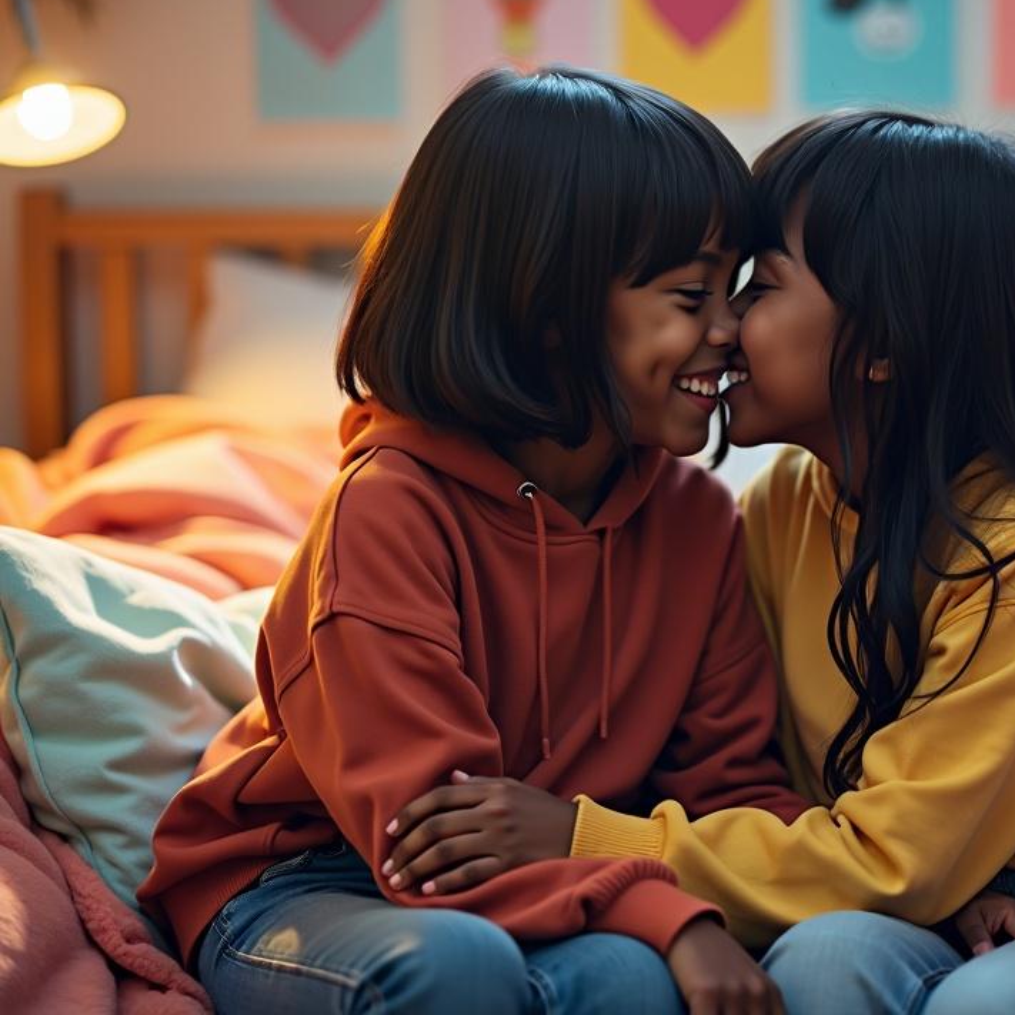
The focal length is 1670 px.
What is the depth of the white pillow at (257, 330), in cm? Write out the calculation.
Endpoints: (187, 369), (344, 400)
Physical size ≈ 22.8 cm
Size in pixels = √((344 − 187)² + (400 − 369)²) = 160 px
Distance = focal length × physical size ÷ size in pixels = 1670 × 22.8 ÷ 160 = 238.0 cm
